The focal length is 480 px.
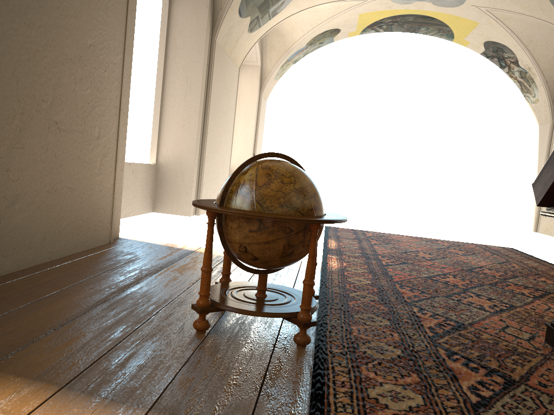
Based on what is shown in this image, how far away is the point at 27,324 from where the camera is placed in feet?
11.4

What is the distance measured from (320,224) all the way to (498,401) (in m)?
1.61

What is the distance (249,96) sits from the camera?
1870 centimetres

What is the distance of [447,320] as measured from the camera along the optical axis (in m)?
4.67

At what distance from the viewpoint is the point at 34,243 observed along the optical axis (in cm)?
513

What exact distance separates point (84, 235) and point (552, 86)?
17.6 m

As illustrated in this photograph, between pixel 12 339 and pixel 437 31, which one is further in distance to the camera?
pixel 437 31

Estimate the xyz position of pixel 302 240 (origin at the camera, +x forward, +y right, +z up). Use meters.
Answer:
(3.65, 0.19, -0.18)

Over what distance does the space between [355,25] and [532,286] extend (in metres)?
14.4

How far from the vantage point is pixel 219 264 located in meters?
6.27

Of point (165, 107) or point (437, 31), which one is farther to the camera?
point (437, 31)

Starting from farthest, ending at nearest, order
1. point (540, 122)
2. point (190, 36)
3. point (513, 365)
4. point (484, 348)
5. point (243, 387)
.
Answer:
point (540, 122)
point (190, 36)
point (484, 348)
point (513, 365)
point (243, 387)

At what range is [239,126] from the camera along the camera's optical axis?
1885 cm

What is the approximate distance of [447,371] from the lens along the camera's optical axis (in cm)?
338

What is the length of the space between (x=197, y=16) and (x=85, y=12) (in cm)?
569

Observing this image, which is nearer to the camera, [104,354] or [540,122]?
[104,354]

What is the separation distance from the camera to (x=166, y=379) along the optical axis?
2851mm

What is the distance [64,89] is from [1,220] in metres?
1.67

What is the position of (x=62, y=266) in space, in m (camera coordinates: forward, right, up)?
(5.26, -2.35, -0.54)

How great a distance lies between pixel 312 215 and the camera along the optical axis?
3.66 metres

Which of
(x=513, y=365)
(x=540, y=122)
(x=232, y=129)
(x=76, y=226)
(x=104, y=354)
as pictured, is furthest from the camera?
(x=540, y=122)

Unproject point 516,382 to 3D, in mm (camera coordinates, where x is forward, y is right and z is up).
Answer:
(3315, 1654, -1143)

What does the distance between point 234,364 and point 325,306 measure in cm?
170
